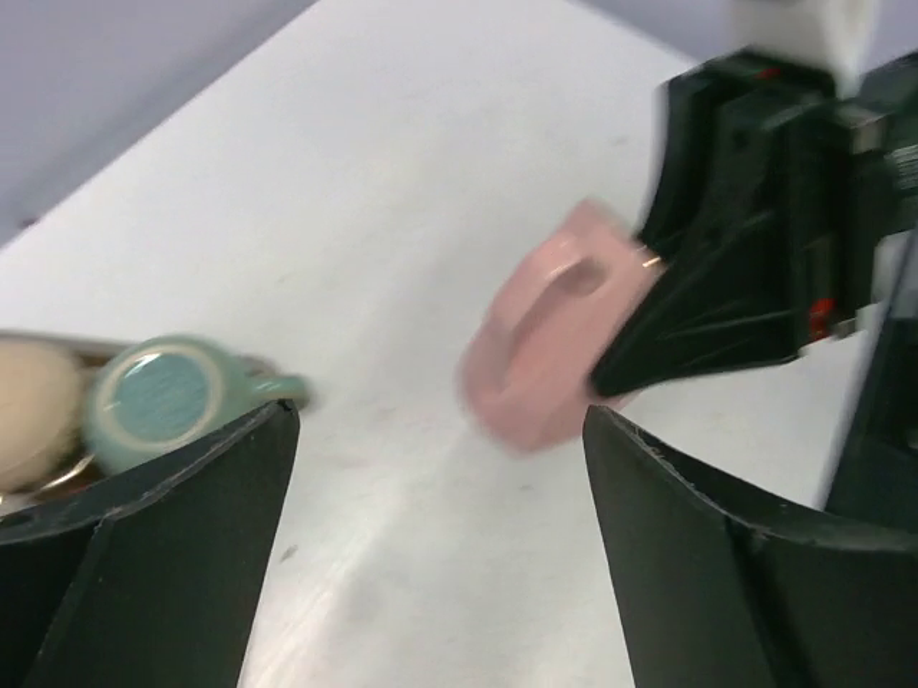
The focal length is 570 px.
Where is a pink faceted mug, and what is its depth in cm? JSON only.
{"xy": [578, 287], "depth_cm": 22.3}
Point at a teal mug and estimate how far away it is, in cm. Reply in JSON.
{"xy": [174, 387], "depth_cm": 36.1}
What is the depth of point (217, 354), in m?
0.377
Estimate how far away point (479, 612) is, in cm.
40.8
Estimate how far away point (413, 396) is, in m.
0.468
